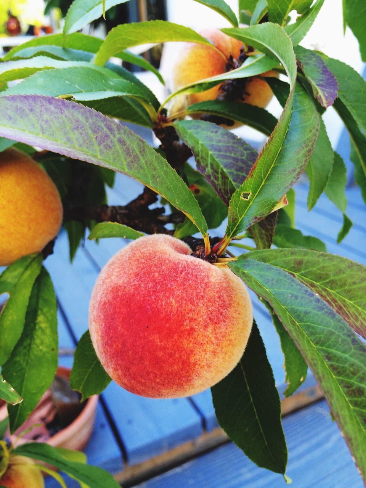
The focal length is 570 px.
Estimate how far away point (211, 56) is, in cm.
34.2
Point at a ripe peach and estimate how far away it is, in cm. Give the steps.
Pixel: (167, 319)
Opposite edges: (100, 273), (235, 364)
Apparent span = √((235 − 100)² + (364 − 273)²) = 163 px
True span ≈ 6.9 cm
Depth = focal length × true span / apparent span = 570 × 6.9 / 163 = 24.1 cm
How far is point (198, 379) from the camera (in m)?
0.244
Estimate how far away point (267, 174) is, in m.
0.247
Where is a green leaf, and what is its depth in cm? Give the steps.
Pixel: (281, 140)
Opposite edges: (263, 216), (281, 28)
Apparent span = √((281 − 263)² + (216 − 28)²) = 189 px
True span ≈ 8.2 cm
Depth = focal length × true span / apparent span = 570 × 8.2 / 189 = 24.7 cm
